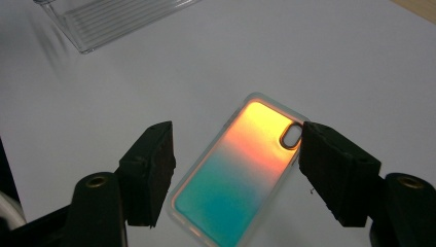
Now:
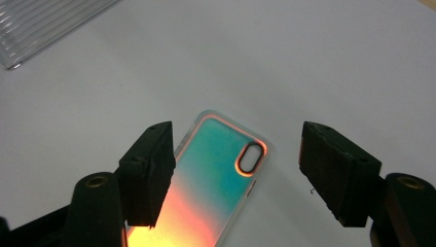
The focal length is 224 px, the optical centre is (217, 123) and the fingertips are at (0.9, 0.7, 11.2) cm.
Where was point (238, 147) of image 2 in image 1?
[280, 127]
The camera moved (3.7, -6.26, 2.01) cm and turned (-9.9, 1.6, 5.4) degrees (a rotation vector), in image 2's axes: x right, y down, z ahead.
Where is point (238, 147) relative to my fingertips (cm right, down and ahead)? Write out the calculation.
In image 1: (280, 127)
Lens distortion: small
Without the rotation = (280, 127) rotated by (9.9, -1.6, -5.4) degrees = (272, 82)
Shift in y = 82 − 147 = -65 px
Pixels from centre = 82 − 123 = -41 px
Depth = (focal length × move down − pixels from centre × move ahead) / shift = (224 × (-6.26) − (-41) × 2.01) / (-65) = (-1402.24 − (-82.41)) / (-65) = -1319.83 / (-65) = 20.3 cm
Right of the camera = (x − centre x) × depth / focal length = (238 − 217) × 20.3 / 224 = 1.9 cm
Down from the camera = (y − centre y) × depth / focal length = (147 − 123) × 20.3 / 224 = 2.2 cm
From the fingertips = (right, down, depth) − fingertips = (1.9, 2.2, 20.3) − (0.9, 0.7, 11.2) = (1.0, 1.5, 9.1) cm
Would the fingertips close on that exact spot? no
